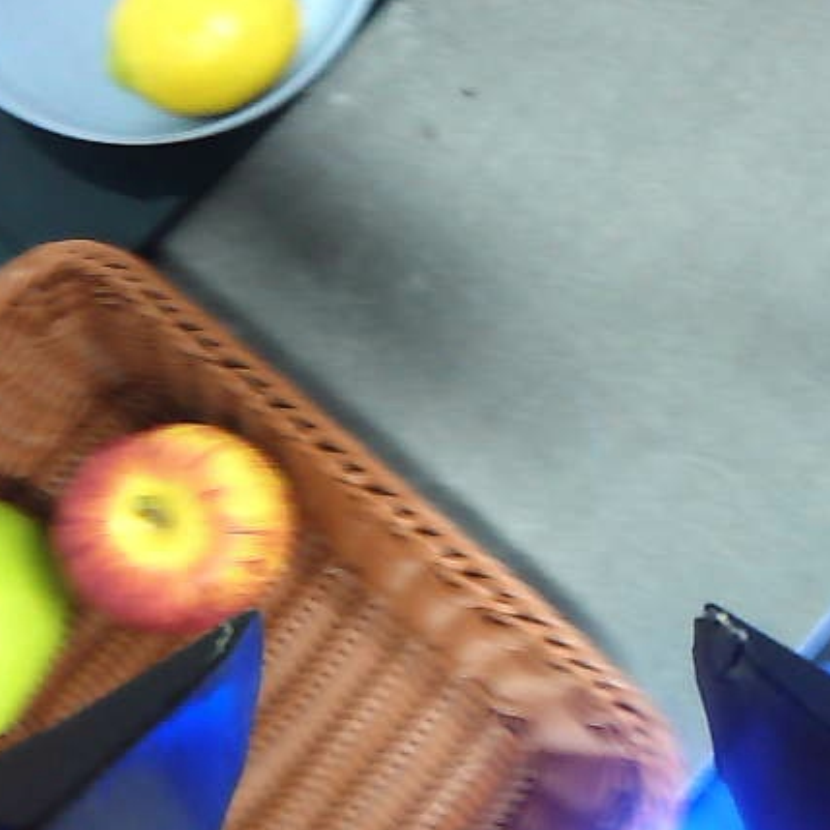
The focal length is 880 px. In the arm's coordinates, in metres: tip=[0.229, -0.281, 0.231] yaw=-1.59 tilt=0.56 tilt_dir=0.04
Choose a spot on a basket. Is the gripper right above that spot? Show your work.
Basket: pixel (430, 635)
Going straight down, the gripper lands at: (503, 636)
Error right in the picture ≈ -0.028 m
Error up in the picture ≈ 0.000 m
Picture right, in the arm's axes = (cos(yaw), sin(yaw)) = (cos(-1.59), sin(-1.59)) = (-0.019, -1.000)
Picture up, in the arm's axes = (-sin(yaw), cos(yaw)) = (1.000, -0.019)
Move = error right × picture right + error up × picture up = -0.028 × (-0.019, -1.000) + 0.000 × (1.000, -0.019) = (0.001, 0.028) m
Target = tip + move = (0.229, -0.281) + (0.001, 0.028) = (0.230, -0.253) m
Length of the move = √(0.001² + 0.028²) = 0.028 m
Lined up (within 0.02 m)? 0.028 ≥ 0.02, so no
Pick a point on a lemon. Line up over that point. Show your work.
Lemon: pixel (206, 41)
Going straight down, the gripper lands at: (503, 636)
Error right in the picture ≈ -0.108 m
Error up in the picture ≈ 0.223 m
Picture right, in the arm's axes = (cos(yaw), sin(yaw)) = (cos(-1.59), sin(-1.59)) = (-0.019, -1.000)
Picture up, in the arm's axes = (-sin(yaw), cos(yaw)) = (1.000, -0.019)
Move = error right × picture right + error up × picture up = -0.108 × (-0.019, -1.000) + 0.223 × (1.000, -0.019) = (0.225, 0.104) m
Target = tip + move = (0.229, -0.281) + (0.225, 0.104) = (0.454, -0.177) m
Length of the move = √(0.225² + 0.104²) = 0.248 m
Lined up before the move (within 0.02 m)? 0.248 ≥ 0.02, so no
